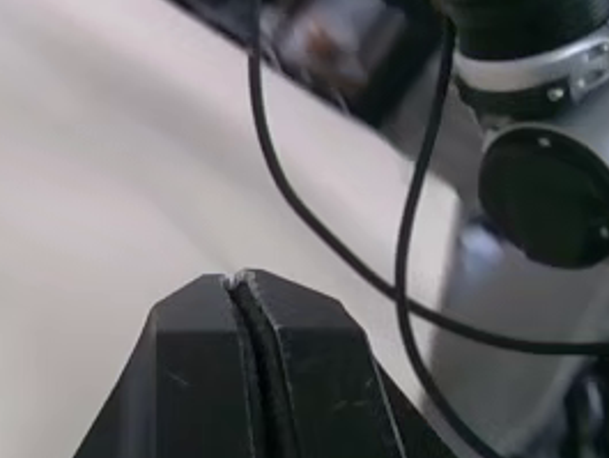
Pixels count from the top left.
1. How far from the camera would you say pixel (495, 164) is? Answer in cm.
Depth: 41.0 centimetres.
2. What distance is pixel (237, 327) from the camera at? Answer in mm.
79 millimetres, roughly.
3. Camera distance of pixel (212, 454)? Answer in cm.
That's 6.5 centimetres.
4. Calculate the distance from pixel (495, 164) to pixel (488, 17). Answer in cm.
It's about 6.6 centimetres.
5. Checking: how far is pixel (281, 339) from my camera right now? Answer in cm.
The camera is 7.5 centimetres from pixel (281, 339).
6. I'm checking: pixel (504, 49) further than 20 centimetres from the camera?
yes
